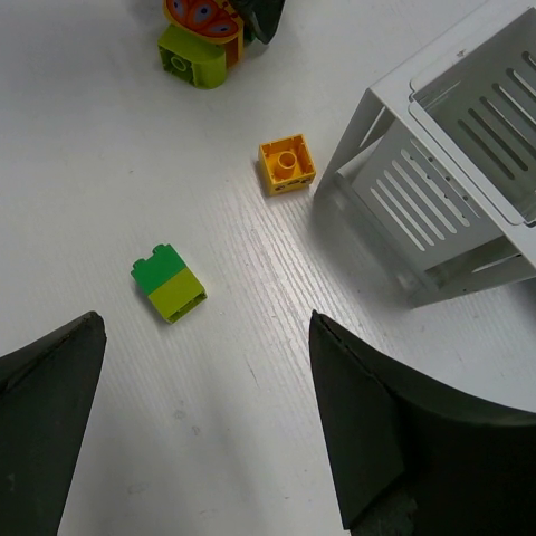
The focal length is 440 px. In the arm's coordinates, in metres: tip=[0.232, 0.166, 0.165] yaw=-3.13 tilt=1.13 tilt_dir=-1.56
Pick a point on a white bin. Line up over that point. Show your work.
White bin: pixel (468, 134)
Where the gripper would land: (216, 352)
Offset right in the image ≈ 0.164 m
Offset up in the image ≈ 0.136 m
Image right, in the arm's axes = (cos(yaw), sin(yaw)) = (cos(-3.13), sin(-3.13)) = (-1.000, -0.012)
Image up, in the arm's axes = (-sin(yaw), cos(yaw)) = (0.012, -1.000)
Move = offset right × image right + offset up × image up = 0.164 × (-1.000, -0.012) + 0.136 × (0.012, -1.000) = (-0.162, -0.138) m
Target = tip + move = (0.232, 0.166) + (-0.162, -0.138) = (0.070, 0.028) m
Length of the move = √((-0.162)² + (-0.138)²) = 0.213 m
Lined up to begin with (within 0.02 m)? 0.213 ≥ 0.02, so no
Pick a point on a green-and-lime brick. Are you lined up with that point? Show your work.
Green-and-lime brick: pixel (163, 276)
Where the gripper would land: (216, 352)
Offset right in the image ≈ -0.032 m
Offset up in the image ≈ 0.045 m
Image right, in the arm's axes = (cos(yaw), sin(yaw)) = (cos(-3.13), sin(-3.13)) = (-1.000, -0.012)
Image up, in the arm's axes = (-sin(yaw), cos(yaw)) = (0.012, -1.000)
Move = offset right × image right + offset up × image up = -0.032 × (-1.000, -0.012) + 0.045 × (0.012, -1.000) = (0.033, -0.045) m
Target = tip + move = (0.232, 0.166) + (0.033, -0.045) = (0.265, 0.121) m
Length of the move = √(0.033² + (-0.045)²) = 0.056 m
Lined up (within 0.02 m)? 0.056 ≥ 0.02, so no
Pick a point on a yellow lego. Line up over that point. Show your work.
Yellow lego: pixel (285, 159)
Where the gripper would land: (216, 352)
Offset right in the image ≈ 0.049 m
Offset up in the image ≈ 0.134 m
Image right, in the arm's axes = (cos(yaw), sin(yaw)) = (cos(-3.13), sin(-3.13)) = (-1.000, -0.012)
Image up, in the arm's axes = (-sin(yaw), cos(yaw)) = (0.012, -1.000)
Move = offset right × image right + offset up × image up = 0.049 × (-1.000, -0.012) + 0.134 × (0.012, -1.000) = (-0.047, -0.135) m
Target = tip + move = (0.232, 0.166) + (-0.047, -0.135) = (0.185, 0.031) m
Length of the move = √((-0.047)² + (-0.135)²) = 0.143 m
Lined up to begin with (within 0.02 m)? 0.143 ≥ 0.02, so no
